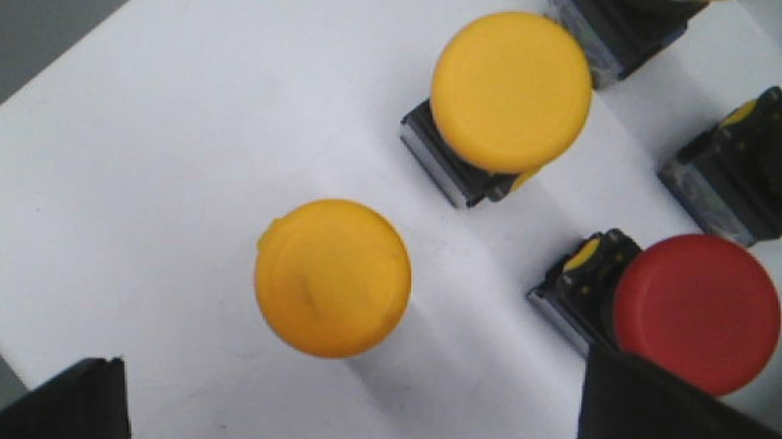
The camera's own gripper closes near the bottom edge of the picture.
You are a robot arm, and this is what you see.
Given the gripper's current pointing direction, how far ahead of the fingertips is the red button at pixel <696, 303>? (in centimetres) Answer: About 4 cm.
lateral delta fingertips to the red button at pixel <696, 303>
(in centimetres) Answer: 8 cm right.
